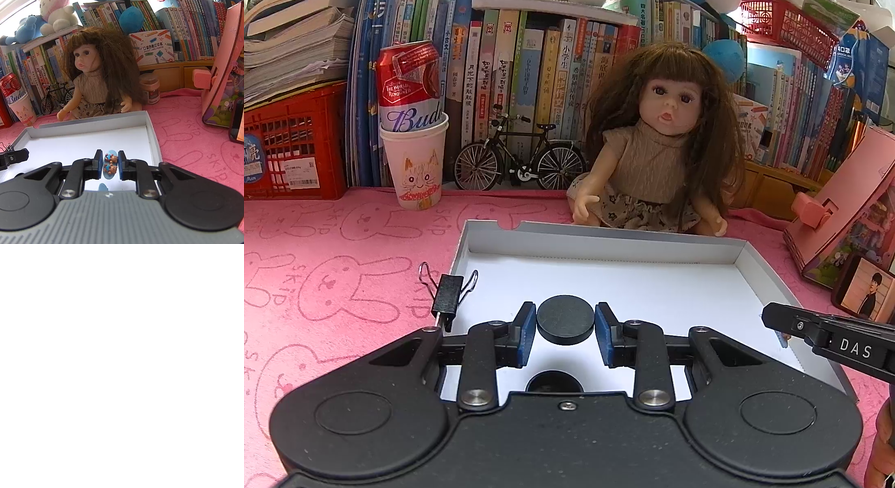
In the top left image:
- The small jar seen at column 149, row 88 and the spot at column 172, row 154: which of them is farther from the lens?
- The small jar seen at column 149, row 88 lies farther out.
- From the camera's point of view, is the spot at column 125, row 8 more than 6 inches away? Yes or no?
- yes
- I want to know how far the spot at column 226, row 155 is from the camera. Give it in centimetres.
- Maybe 18.1 centimetres.
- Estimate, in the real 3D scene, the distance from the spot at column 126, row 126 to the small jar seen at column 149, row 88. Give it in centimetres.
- Approximately 12.1 centimetres.
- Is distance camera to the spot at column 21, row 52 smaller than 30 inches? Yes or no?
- yes
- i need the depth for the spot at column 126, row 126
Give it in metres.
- Somewhere near 0.287 metres.
